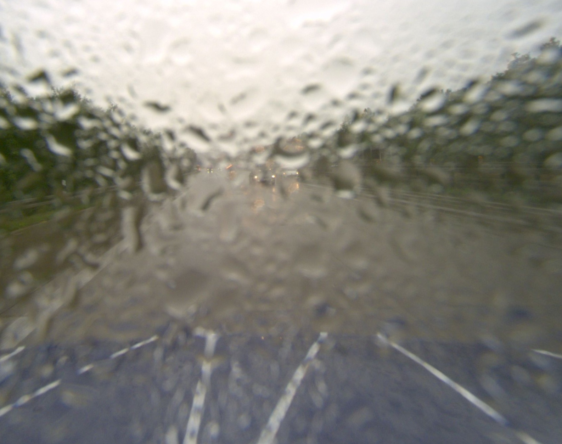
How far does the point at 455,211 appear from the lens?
11117mm

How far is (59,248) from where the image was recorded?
256 inches

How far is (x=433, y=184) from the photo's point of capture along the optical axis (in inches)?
724

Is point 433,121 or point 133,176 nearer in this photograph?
point 133,176

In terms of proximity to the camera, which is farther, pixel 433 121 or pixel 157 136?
pixel 433 121

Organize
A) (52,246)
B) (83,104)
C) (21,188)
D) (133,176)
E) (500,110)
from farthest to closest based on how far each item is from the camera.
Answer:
(500,110), (133,176), (83,104), (21,188), (52,246)

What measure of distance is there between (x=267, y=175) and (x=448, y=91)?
5996 centimetres

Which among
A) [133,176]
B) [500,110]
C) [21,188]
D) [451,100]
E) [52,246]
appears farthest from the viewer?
[451,100]

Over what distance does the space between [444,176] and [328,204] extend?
8845mm

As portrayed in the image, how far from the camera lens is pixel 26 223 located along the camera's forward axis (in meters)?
9.13

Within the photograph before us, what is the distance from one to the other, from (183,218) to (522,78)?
5365 cm

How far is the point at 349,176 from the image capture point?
28.8 m

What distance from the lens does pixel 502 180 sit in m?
14.2

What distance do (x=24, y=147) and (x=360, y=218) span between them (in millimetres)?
18652

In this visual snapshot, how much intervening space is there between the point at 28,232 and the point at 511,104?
2079 inches

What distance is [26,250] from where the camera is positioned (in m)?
6.33

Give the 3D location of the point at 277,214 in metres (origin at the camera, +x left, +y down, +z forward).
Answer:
(0.22, -0.25, 10.59)

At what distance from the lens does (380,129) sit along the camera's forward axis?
72960 mm

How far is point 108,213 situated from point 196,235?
6276 mm

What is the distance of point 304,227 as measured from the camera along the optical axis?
8.68 m

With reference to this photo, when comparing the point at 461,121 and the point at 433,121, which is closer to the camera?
the point at 461,121

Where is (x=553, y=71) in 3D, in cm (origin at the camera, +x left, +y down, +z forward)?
(-3084, -1793, 4256)

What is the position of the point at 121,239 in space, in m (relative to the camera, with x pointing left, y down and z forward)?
(3.91, 0.47, 7.36)
